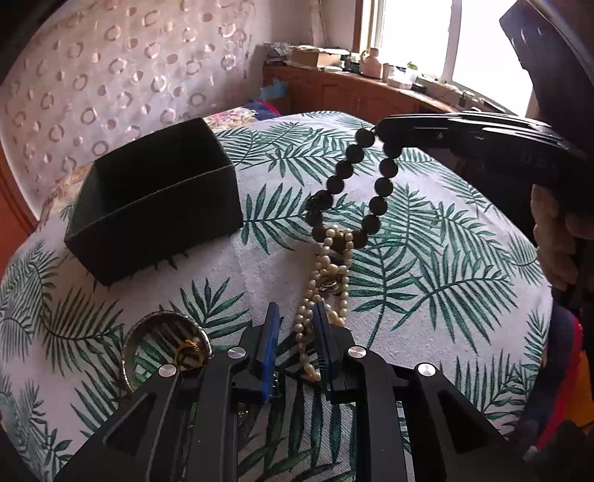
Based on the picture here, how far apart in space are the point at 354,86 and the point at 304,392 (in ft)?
5.032

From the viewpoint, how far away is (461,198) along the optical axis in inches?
8.65

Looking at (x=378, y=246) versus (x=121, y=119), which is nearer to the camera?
(x=378, y=246)

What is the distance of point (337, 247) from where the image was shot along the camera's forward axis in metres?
0.152

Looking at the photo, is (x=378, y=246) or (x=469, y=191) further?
(x=469, y=191)

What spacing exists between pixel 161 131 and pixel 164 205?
0.122 m

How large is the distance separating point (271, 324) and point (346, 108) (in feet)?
5.085

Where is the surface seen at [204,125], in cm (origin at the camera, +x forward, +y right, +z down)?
(18.2, -8.9, -12.1)

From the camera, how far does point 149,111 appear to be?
1.303 m

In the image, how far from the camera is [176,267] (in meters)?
0.147

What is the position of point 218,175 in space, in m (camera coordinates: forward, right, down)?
(0.126, -0.047, -0.046)

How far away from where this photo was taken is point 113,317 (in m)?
0.117

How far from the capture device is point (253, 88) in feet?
5.522

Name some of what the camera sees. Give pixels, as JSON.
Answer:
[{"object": "gold ring", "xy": [189, 352]}, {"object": "silver bangle", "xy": [163, 318]}, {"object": "pearl necklace", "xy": [331, 255]}]

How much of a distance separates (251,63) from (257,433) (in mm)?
2318

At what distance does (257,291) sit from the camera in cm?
13.9

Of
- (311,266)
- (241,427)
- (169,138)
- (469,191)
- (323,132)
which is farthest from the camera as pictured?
(323,132)

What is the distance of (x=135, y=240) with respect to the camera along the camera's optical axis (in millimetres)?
122
